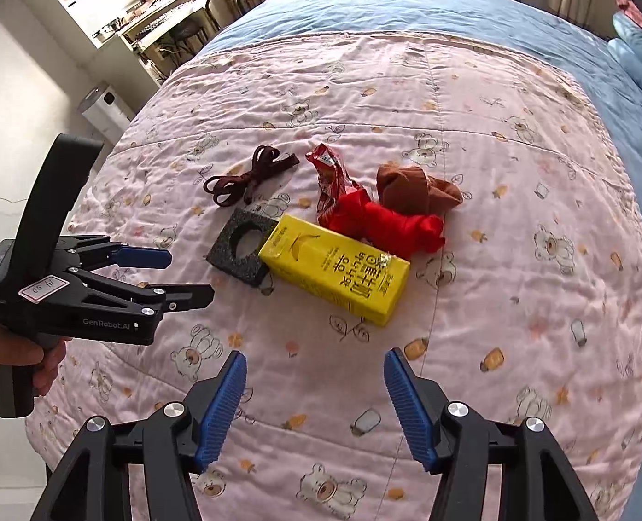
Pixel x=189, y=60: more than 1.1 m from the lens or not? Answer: Yes
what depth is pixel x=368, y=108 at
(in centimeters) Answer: Its depth is about 35.1 cm.
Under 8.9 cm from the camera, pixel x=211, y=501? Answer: No
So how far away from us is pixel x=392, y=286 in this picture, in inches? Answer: About 8.3 in.
